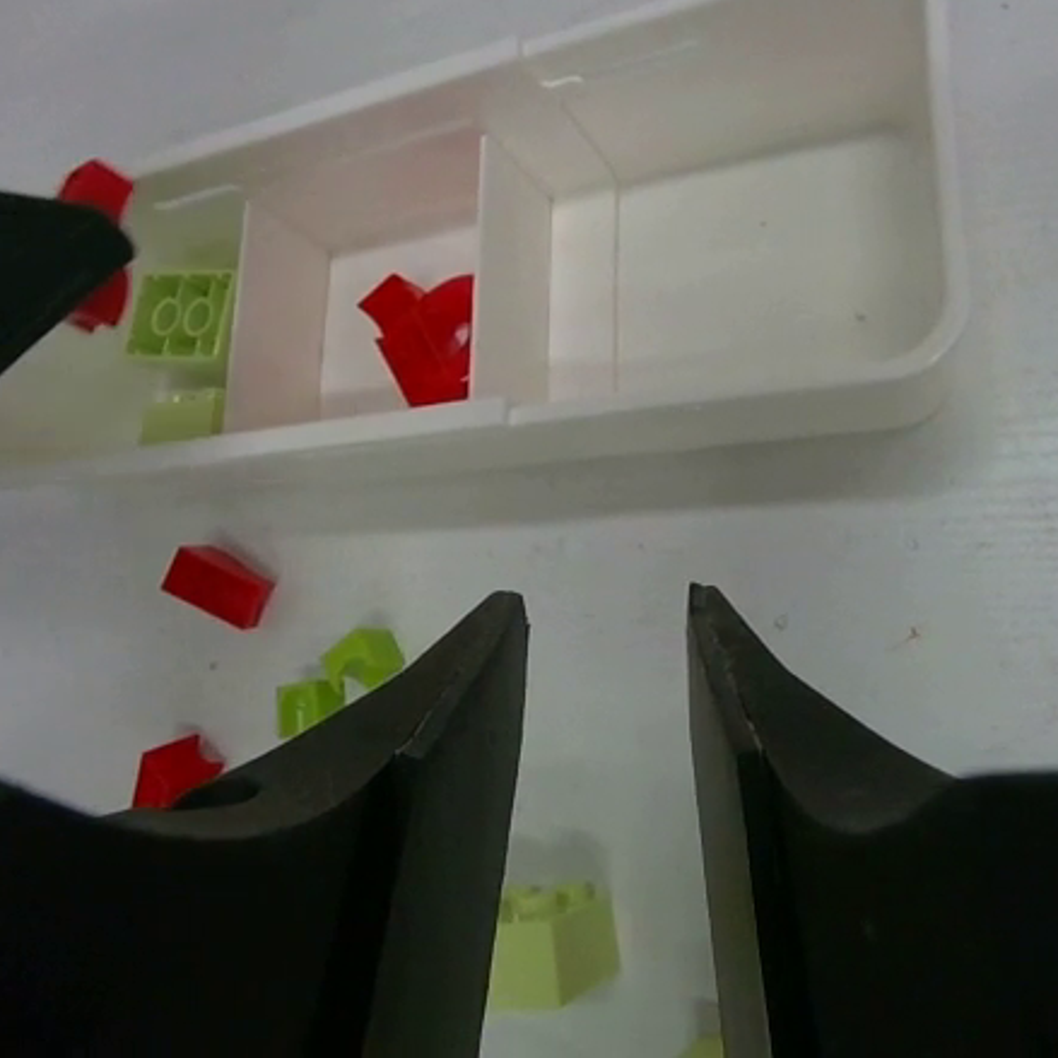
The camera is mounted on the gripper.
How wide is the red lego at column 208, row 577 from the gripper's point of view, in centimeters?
1.8 centimeters
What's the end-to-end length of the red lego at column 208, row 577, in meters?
0.034 meters
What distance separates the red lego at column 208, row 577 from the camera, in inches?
12.1 inches
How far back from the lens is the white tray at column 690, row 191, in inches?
10.7 inches
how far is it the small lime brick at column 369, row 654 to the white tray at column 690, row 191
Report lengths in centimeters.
16.2 centimeters
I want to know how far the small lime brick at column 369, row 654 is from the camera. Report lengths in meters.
0.274 meters
